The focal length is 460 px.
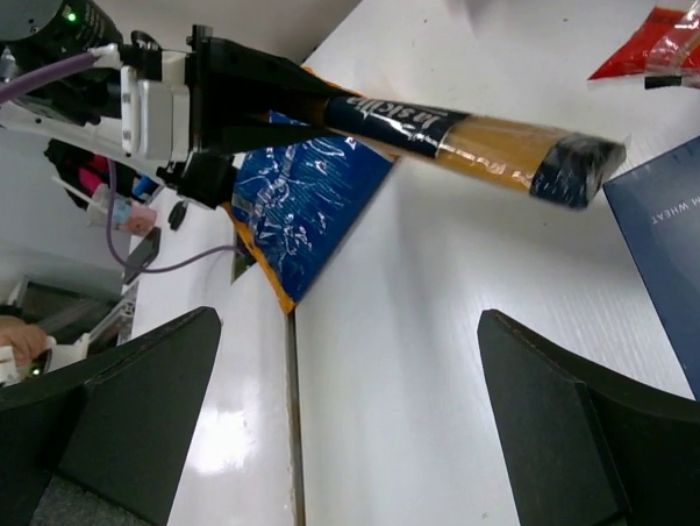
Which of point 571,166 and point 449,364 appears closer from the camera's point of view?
point 571,166

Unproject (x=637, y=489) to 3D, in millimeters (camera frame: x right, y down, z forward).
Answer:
(40, 31, 62)

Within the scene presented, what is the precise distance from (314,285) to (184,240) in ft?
1.469

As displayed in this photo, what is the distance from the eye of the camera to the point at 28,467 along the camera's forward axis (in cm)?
7.0

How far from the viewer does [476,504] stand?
1.052ft

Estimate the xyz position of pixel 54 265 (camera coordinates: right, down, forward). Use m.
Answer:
(-1.797, 0.017, 2.805)

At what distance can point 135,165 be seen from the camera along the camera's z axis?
563 mm

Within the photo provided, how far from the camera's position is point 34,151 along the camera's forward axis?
2.680 meters

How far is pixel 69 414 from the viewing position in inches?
3.10

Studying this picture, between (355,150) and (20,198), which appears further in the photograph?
(20,198)

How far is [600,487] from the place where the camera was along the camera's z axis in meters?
0.071

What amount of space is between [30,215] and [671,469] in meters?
3.205

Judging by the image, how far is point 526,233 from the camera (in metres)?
0.359

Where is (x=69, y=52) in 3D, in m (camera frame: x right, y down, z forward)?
(-0.171, -0.128, 0.279)

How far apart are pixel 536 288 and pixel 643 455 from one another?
0.974 ft

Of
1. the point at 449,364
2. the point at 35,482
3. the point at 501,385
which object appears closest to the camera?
the point at 35,482

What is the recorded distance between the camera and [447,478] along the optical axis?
34.4cm

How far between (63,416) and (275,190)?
48.1 centimetres

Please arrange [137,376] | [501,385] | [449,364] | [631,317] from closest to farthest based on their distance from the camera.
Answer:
[137,376]
[501,385]
[631,317]
[449,364]

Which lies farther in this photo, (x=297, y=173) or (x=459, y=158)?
(x=297, y=173)

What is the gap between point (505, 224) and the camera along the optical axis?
376mm

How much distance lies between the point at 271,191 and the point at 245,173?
0.053 metres

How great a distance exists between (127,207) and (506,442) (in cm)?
104.9
